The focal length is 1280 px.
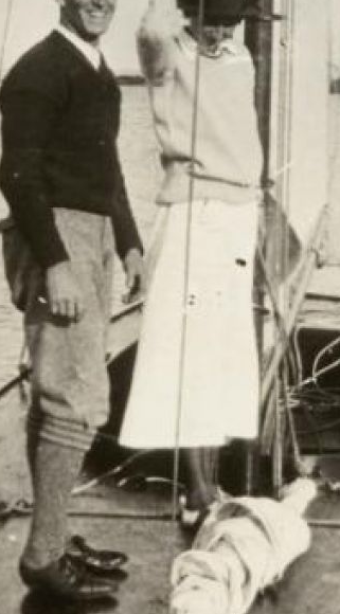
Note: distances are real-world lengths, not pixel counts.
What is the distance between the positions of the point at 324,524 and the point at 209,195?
1282mm

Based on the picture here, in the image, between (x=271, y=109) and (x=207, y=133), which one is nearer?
(x=207, y=133)

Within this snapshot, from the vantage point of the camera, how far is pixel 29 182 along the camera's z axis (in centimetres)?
350

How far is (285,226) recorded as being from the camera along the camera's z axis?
5.02 metres

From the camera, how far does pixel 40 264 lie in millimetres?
3557

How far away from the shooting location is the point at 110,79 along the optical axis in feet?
12.4

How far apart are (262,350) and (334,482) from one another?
0.58 m

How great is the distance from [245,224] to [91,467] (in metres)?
1.43

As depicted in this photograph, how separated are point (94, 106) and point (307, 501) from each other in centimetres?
158

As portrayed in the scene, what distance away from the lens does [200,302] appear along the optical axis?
4.17 meters

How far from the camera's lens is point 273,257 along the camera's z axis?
4.79 meters

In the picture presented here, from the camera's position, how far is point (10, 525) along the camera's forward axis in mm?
4519

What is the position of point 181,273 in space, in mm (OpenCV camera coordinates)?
(37, -106, 4042)

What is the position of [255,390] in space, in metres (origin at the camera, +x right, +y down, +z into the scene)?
(0.29, 0.28, 4.35)

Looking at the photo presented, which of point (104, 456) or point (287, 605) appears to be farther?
point (104, 456)

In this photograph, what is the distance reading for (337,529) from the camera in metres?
4.52

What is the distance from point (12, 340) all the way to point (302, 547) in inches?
306

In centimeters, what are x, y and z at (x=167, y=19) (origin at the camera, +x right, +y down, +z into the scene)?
(-1, -88, 386)

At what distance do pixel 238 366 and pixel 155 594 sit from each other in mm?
795

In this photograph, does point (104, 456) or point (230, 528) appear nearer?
point (230, 528)

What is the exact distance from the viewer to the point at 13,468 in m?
5.18
